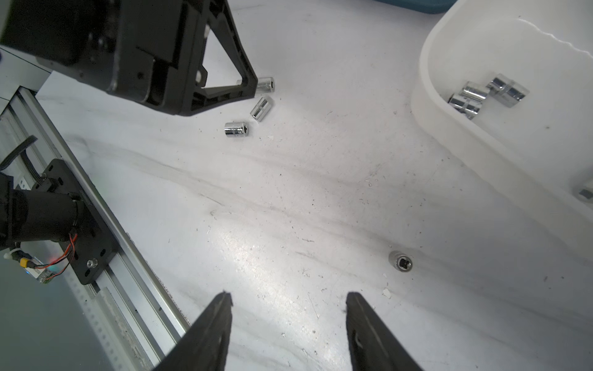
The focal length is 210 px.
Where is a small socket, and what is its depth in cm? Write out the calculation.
Pixel: (235, 129)
Endpoints: (224, 129), (248, 129)
Size in pixels = 248 - 224 = 24 px
Real size ≈ 3.3 cm
Depth = focal length · real size / size in pixels = 210 · 3.3 / 24 = 28.9 cm
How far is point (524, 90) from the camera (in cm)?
19.6
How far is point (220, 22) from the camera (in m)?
0.138
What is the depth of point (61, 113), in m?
0.368
